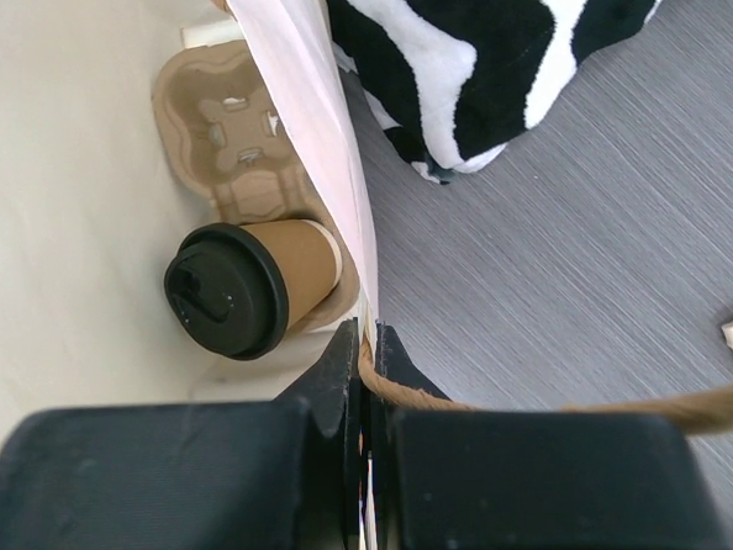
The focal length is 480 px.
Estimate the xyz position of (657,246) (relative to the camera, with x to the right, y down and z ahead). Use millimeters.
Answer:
(250, -25, 406)

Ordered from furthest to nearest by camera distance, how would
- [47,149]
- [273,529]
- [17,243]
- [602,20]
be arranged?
[602,20]
[47,149]
[17,243]
[273,529]

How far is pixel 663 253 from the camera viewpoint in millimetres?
406

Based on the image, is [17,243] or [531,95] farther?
[531,95]

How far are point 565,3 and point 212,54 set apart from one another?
9.16 inches

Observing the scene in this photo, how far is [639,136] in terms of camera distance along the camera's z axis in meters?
0.406

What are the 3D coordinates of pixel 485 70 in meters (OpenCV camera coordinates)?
(0.076, -0.131, 0.307)

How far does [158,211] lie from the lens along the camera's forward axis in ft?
1.129

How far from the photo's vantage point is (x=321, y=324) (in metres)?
0.377

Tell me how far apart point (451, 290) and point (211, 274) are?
0.674 ft

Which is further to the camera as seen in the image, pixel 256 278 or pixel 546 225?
pixel 546 225

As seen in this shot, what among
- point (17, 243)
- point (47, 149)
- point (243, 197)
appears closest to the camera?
point (17, 243)

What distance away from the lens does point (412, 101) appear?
35.0cm

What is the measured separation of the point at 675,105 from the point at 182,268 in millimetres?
418

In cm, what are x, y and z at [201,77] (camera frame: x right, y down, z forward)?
(-11.8, -14.2, 34.6)

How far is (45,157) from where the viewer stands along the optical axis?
0.887 feet

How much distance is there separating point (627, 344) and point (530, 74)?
24.5 cm

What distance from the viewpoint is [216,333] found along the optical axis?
302mm

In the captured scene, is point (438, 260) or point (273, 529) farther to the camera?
point (438, 260)

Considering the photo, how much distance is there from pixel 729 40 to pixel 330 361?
1.603ft

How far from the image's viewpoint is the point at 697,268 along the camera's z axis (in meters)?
0.405

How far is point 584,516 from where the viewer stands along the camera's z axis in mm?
29

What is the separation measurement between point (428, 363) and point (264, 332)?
16.9 cm
